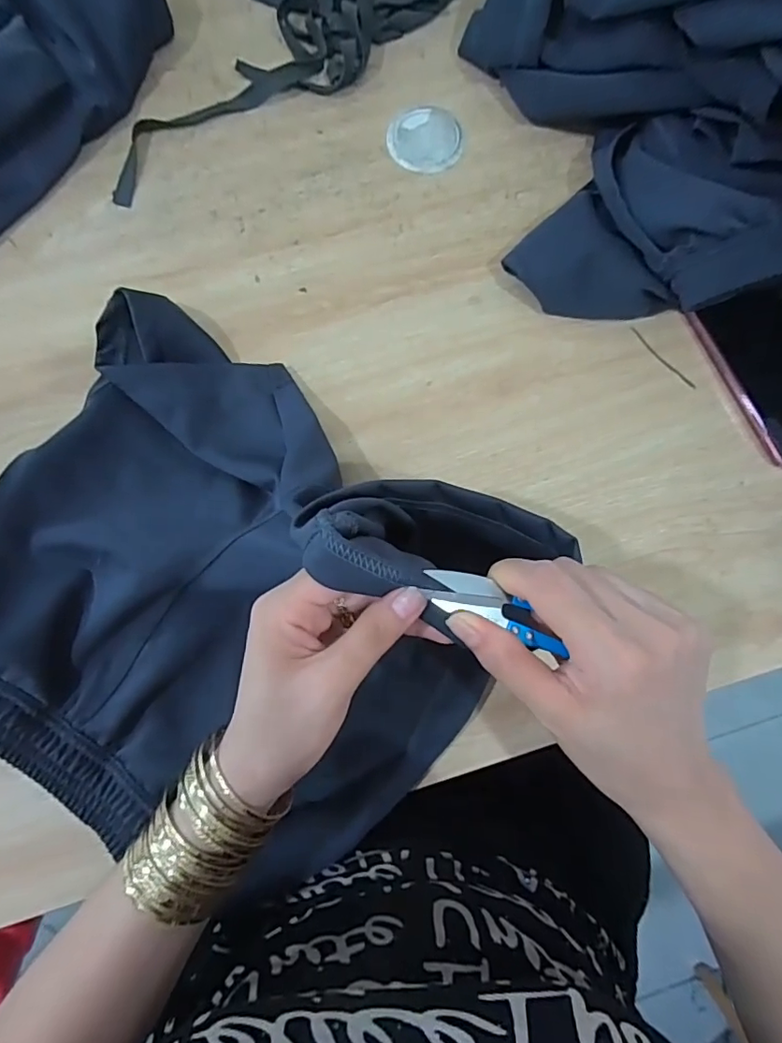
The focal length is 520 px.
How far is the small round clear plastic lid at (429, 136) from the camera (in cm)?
45.1
